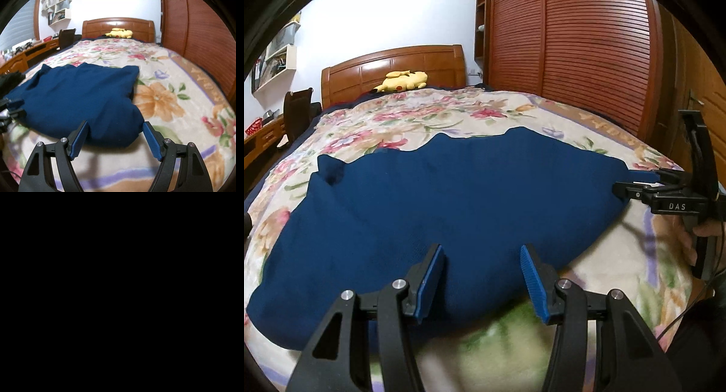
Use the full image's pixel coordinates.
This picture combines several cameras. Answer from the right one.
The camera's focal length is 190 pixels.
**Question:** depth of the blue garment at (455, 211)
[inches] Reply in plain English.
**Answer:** The distance from the camera to the blue garment at (455, 211) is 7.0 in.

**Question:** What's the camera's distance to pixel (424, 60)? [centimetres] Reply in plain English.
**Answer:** Measured from the camera, pixel (424, 60) is 134.8 cm away.

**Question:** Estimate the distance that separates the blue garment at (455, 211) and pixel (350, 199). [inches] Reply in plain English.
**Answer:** Taking depth into account, the blue garment at (455, 211) and pixel (350, 199) are 5.8 in apart.

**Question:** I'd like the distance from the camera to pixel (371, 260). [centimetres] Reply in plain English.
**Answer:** In this image, the depth of pixel (371, 260) is roughly 12.5 cm.

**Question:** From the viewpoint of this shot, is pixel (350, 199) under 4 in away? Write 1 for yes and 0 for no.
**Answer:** 0

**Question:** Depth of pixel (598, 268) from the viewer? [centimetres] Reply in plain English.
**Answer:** The distance from the camera to pixel (598, 268) is 14.2 cm.

